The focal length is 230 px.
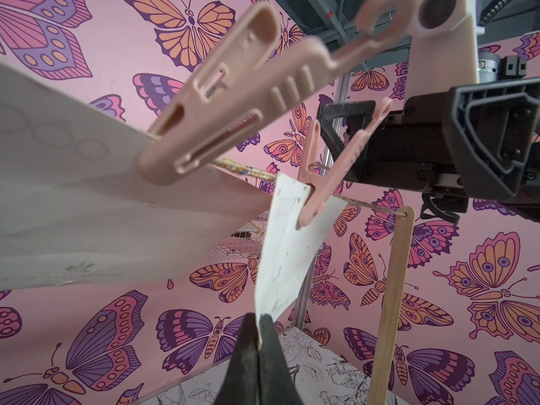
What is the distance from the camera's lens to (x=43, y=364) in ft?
1.127

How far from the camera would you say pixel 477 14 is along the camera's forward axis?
0.546 ft

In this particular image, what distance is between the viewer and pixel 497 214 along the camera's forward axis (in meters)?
0.590

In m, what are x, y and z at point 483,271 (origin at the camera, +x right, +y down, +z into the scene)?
(0.534, 0.162, 0.600)

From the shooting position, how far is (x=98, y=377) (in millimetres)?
407

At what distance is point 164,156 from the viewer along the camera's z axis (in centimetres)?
6.5

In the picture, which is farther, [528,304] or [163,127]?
[528,304]

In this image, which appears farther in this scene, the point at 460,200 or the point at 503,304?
the point at 503,304

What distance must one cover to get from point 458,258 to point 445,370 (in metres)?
0.280

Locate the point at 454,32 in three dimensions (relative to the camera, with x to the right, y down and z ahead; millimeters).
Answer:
(132, -115, 168)

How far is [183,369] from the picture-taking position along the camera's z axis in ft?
1.792

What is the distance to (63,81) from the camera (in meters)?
0.315

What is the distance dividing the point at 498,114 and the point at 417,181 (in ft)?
0.198

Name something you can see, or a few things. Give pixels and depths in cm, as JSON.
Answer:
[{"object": "pink clothespin", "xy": [324, 183], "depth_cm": 12.9}]

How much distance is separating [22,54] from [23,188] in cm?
38.2

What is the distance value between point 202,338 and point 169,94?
0.544 m

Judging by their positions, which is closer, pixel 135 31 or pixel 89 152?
pixel 89 152

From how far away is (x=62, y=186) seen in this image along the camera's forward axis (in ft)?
0.218
